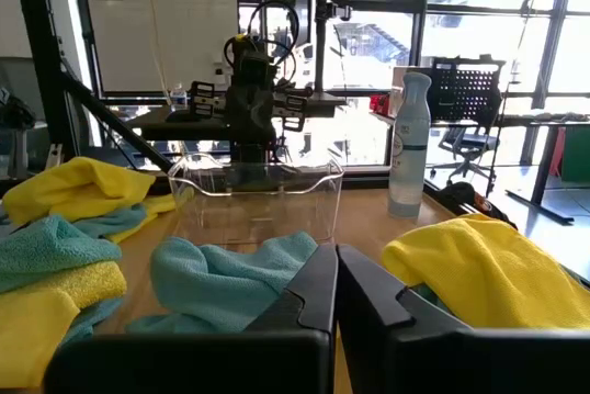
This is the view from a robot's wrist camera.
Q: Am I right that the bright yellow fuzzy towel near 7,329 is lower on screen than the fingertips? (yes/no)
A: Yes
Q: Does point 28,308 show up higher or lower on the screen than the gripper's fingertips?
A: Lower
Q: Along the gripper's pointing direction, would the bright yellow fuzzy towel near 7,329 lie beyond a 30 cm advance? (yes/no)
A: No
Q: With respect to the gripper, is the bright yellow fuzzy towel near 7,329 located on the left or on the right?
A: Left
